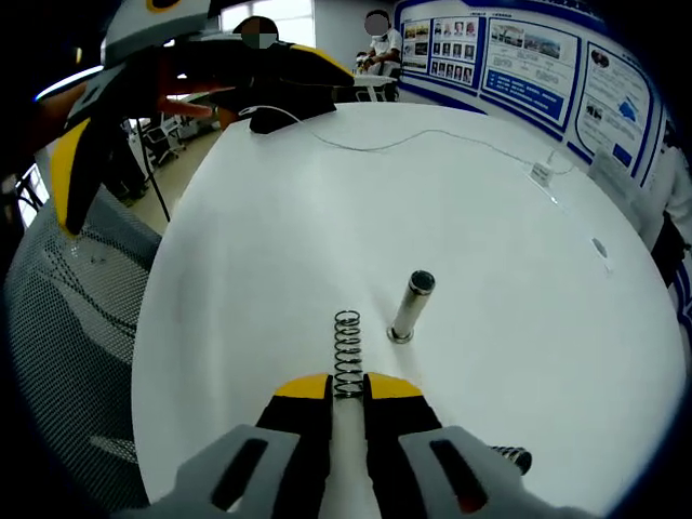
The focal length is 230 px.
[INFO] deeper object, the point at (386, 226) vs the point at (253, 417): the point at (386, 226)
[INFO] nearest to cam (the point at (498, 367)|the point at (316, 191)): the point at (498, 367)
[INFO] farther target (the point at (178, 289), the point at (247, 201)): the point at (247, 201)
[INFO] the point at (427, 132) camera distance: 38.3 cm
